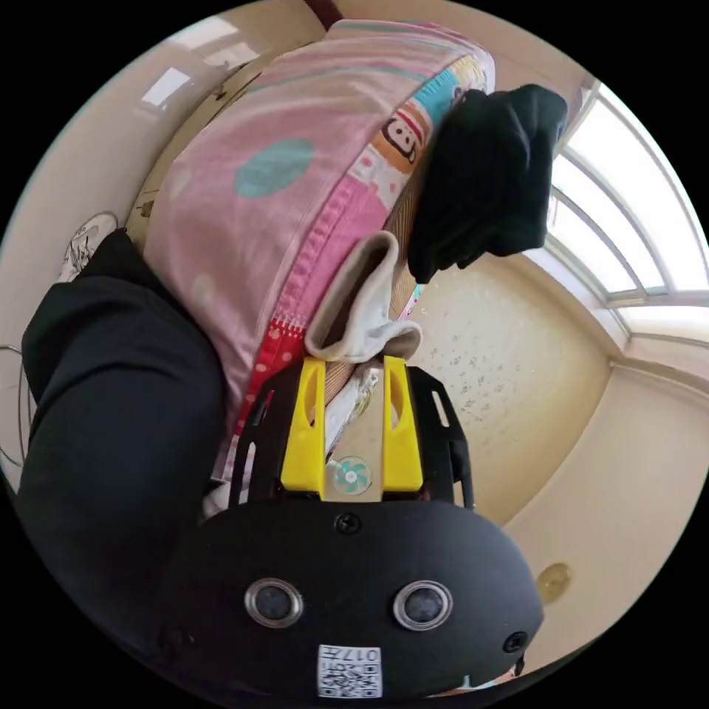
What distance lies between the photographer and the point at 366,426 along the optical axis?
1.846m

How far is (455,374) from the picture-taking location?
1.628 metres

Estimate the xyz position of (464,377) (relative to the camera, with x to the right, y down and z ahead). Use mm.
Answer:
(895, 123, 1618)

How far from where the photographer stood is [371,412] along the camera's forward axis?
1.814 m

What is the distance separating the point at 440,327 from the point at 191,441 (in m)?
1.707

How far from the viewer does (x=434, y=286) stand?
153.8 cm

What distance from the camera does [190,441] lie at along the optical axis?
122mm

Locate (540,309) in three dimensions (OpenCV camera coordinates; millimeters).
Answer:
(1610, -474, 1381)

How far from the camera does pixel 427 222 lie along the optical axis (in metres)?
0.241

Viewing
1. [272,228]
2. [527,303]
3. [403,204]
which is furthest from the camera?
[527,303]

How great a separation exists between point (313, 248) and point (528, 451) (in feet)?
8.044

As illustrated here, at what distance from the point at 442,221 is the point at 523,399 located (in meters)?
1.985

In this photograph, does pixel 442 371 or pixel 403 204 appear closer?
pixel 403 204

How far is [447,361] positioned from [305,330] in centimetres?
166.1

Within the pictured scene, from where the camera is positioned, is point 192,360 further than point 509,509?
No

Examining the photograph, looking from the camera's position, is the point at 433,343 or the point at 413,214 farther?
the point at 433,343

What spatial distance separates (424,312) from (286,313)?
5.282 ft

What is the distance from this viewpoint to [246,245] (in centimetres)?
12.5

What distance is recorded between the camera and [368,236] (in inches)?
5.76

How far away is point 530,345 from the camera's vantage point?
1.452 m

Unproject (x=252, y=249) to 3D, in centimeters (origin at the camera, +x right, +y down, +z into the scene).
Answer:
(-7.4, -8.1, 12.6)

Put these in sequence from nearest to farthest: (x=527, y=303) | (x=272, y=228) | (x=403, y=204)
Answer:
(x=272, y=228) → (x=403, y=204) → (x=527, y=303)

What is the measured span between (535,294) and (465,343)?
82.3cm
